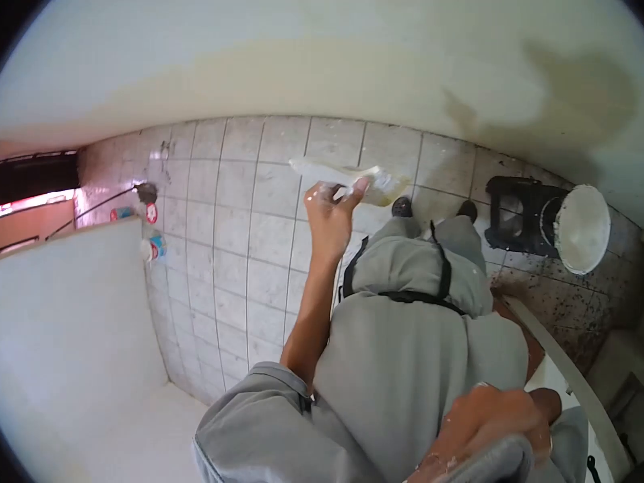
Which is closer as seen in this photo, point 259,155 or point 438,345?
point 438,345

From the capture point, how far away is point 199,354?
204.1 cm

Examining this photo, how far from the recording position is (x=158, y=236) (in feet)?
5.861

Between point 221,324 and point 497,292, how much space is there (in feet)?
6.478

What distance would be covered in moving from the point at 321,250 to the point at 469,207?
1107mm

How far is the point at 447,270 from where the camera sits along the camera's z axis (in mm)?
389

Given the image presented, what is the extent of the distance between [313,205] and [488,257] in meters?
1.227

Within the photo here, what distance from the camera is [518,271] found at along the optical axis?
106.3cm

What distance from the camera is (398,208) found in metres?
1.186

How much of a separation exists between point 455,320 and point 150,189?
89.37 inches

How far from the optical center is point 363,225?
1.285m

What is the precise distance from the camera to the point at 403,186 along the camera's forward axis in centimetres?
33.8

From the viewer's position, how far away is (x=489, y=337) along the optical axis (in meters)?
0.247

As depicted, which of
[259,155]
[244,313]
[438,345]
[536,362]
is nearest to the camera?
[438,345]

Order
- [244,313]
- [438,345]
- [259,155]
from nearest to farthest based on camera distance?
[438,345] → [259,155] → [244,313]

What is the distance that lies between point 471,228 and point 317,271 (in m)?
0.611

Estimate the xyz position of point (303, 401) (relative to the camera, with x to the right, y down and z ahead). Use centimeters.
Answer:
(-2.6, 19.5, 25.5)

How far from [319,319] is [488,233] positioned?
1160mm

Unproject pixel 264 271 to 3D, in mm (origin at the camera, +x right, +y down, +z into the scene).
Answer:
(-376, 189, 1563)

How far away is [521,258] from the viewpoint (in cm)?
105.7

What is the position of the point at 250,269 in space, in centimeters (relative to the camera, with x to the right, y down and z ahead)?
(-47.6, 18.5, 158.5)

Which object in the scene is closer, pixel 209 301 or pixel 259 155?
pixel 259 155
